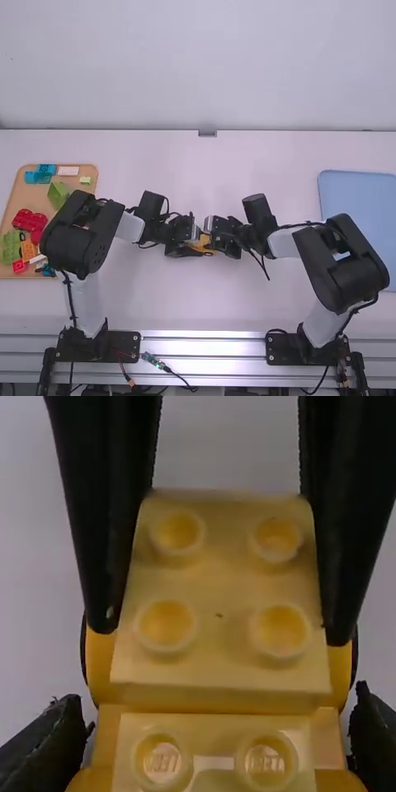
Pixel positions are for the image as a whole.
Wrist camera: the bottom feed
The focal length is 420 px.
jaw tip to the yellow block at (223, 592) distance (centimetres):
3.9
